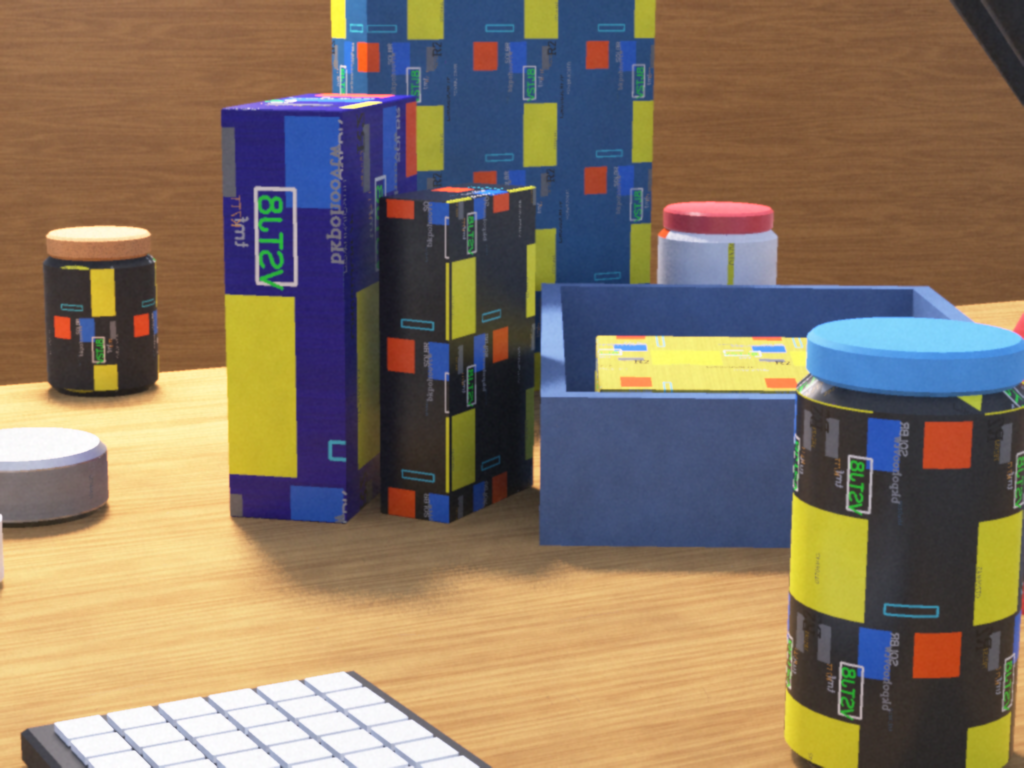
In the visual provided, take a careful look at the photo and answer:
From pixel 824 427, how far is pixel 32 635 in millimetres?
365

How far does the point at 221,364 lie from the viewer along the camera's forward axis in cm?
416.7

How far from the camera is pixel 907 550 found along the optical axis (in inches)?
25.98

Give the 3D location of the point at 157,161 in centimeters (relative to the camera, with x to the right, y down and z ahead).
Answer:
(-72.4, -45.4, 406.0)

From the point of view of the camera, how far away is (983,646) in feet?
2.203

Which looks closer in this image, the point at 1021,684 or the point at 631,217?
the point at 1021,684

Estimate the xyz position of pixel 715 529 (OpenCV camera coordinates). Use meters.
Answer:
(0.100, 0.072, 0.979)

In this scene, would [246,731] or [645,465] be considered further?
[645,465]

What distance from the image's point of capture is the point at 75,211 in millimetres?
4047

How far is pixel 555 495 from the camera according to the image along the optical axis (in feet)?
3.206

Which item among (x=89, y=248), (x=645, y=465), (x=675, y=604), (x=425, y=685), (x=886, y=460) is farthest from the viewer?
(x=89, y=248)

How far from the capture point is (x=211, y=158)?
4.080 meters

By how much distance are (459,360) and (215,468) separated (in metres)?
0.197

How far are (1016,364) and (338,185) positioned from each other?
1.376ft

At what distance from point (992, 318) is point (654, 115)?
2628 mm

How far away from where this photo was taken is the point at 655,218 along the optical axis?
4.291 meters

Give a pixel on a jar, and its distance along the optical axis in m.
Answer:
(906, 545), 0.660 m

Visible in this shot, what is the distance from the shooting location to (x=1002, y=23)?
719mm
